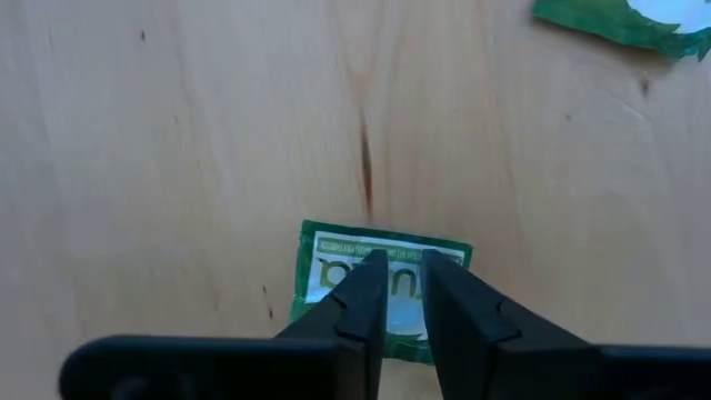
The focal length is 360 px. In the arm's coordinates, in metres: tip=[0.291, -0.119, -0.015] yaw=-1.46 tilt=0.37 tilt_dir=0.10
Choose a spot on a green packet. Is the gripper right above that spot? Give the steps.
Green packet: pixel (334, 245)
Going straight down, the gripper lands at: (391, 266)
Error right in the image ≈ -0.016 m
Error up in the image ≈ 0.008 m
Image right, in the arm's axes = (cos(yaw), sin(yaw)) = (cos(-1.46), sin(-1.46)) = (0.111, -0.994)
Image up, in the arm's axes = (-sin(yaw), cos(yaw)) = (0.994, 0.111)
Move = error right × image right + error up × image up = -0.016 × (0.111, -0.994) + 0.008 × (0.994, 0.111) = (0.006, 0.017) m
Target = tip + move = (0.291, -0.119) + (0.006, 0.017) = (0.297, -0.102) m
Length of the move = √(0.006² + 0.017²) = 0.018 m
Lined up (within 0.02 m)? 0.018 < 0.02, so yes
